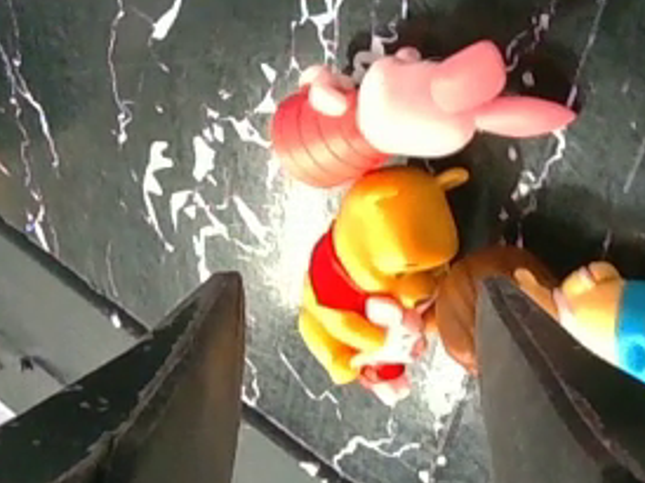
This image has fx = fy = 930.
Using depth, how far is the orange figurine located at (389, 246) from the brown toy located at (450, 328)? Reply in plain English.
Straight-line distance, the orange figurine located at (389, 246) to the brown toy located at (450, 328): 2.0 cm.
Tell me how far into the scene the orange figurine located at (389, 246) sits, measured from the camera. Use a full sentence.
The scene depth at the orange figurine located at (389, 246) is 17.8 cm.
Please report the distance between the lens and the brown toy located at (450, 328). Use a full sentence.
The brown toy located at (450, 328) appears at a camera distance of 17.7 cm.
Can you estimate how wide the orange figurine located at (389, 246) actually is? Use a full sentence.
The width of the orange figurine located at (389, 246) is 2.7 cm.
